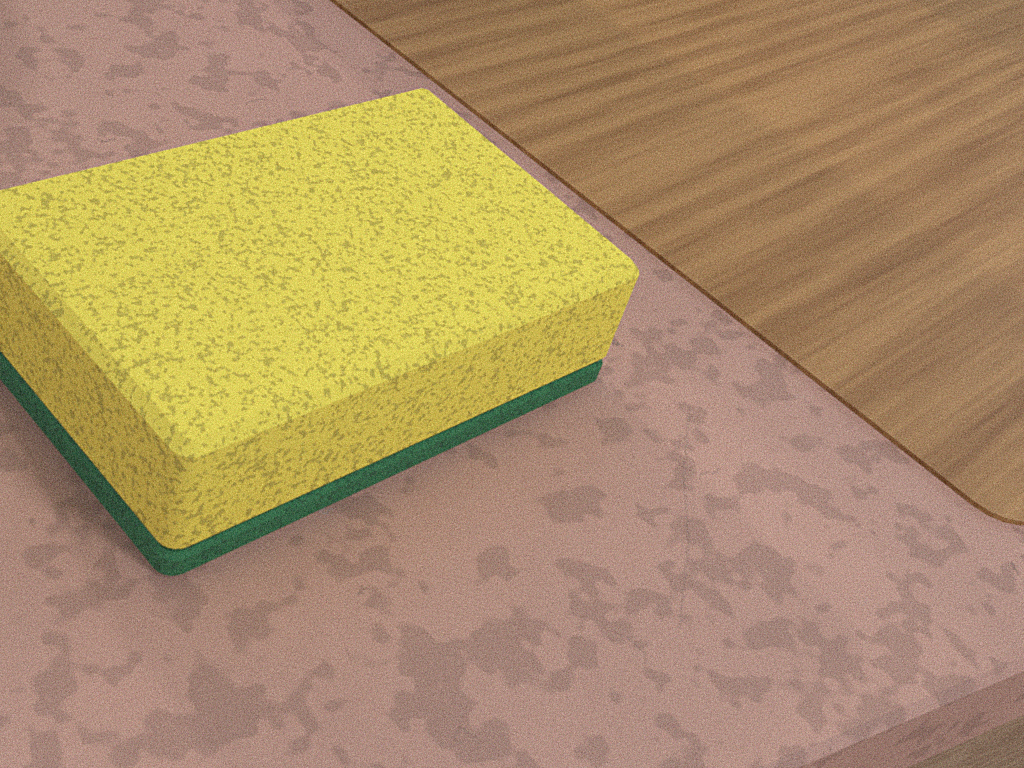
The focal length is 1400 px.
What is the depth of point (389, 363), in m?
0.239
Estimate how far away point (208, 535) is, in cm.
23.1
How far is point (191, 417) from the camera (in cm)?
21.8
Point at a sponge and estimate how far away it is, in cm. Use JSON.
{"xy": [292, 315], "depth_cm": 24.2}
